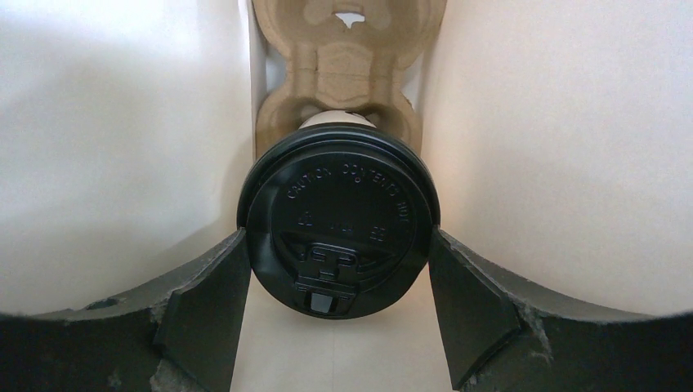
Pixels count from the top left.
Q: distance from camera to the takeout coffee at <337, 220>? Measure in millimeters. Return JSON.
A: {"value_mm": 137}
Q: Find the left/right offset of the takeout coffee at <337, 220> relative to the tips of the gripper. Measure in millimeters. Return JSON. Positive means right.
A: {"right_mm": -1}
